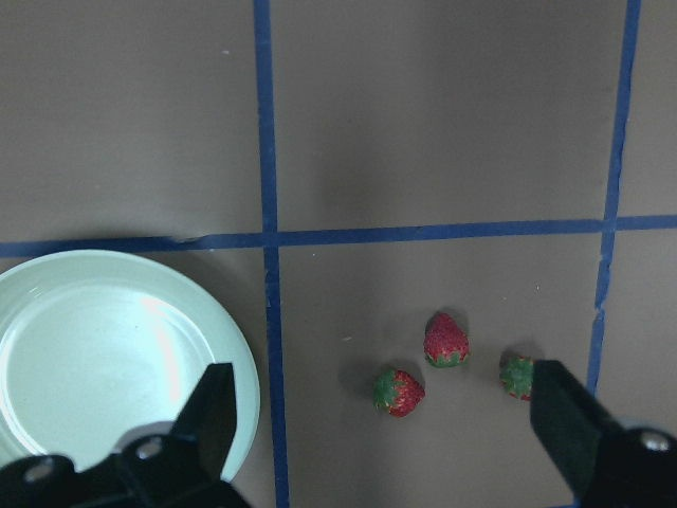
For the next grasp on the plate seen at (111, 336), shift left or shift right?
left
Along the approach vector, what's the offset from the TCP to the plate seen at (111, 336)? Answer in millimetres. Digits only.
117
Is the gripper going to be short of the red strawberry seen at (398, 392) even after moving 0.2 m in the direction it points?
Nope
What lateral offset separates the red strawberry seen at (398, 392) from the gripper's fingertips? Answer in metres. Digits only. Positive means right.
0.017
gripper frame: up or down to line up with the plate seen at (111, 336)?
down
